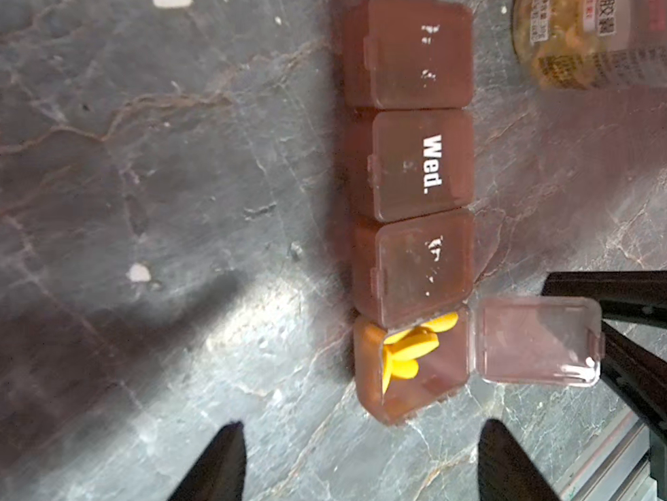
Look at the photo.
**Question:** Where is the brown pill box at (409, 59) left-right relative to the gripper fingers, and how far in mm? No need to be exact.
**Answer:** 15 millimeters to the right

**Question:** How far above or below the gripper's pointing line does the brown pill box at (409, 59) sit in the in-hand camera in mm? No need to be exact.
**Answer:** 60 millimeters up

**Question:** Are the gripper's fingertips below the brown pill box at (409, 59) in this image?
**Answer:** yes

